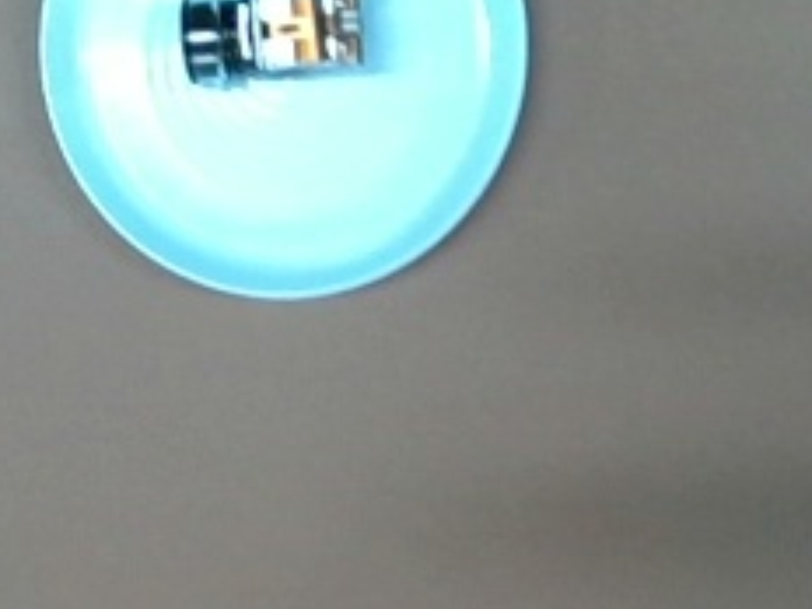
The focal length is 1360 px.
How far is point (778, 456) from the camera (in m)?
0.56
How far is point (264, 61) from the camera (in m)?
0.51
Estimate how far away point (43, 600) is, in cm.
58.9
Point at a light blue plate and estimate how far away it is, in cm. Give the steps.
Pixel: (288, 183)
Opposite edges: (40, 45), (526, 45)
Apparent size = 526 - 40 = 486 px
True size ≈ 18.7 cm
Depth = focal length × true size / apparent size = 1360 × 18.7 / 486 = 52.3 cm
